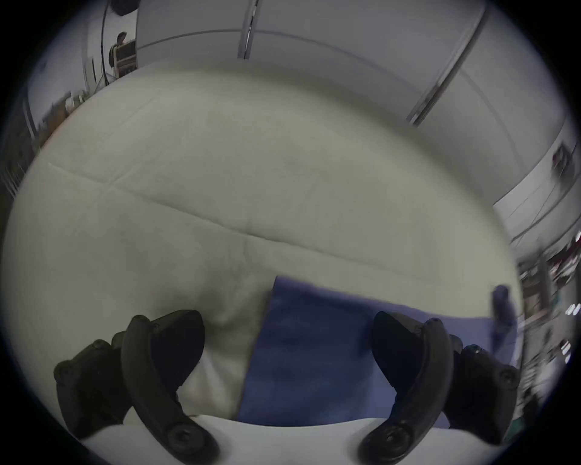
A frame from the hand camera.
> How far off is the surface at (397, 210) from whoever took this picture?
15.0 centimeters
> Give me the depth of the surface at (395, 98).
61.2 centimeters
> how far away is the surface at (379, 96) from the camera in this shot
63.7 centimeters
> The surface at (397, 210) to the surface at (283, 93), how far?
23.0 centimeters
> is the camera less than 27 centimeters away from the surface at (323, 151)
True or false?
true
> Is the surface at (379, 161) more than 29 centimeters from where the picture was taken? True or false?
false
